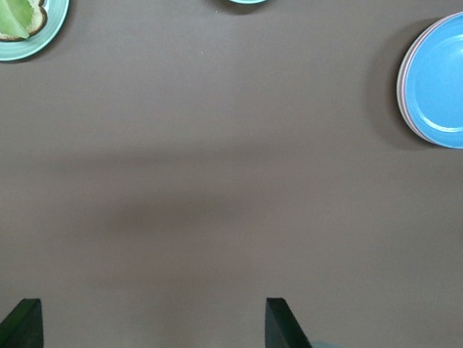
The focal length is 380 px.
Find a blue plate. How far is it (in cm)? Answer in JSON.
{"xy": [445, 90], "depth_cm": 57.2}
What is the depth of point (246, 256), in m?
0.64
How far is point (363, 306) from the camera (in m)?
0.67
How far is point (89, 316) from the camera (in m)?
0.66
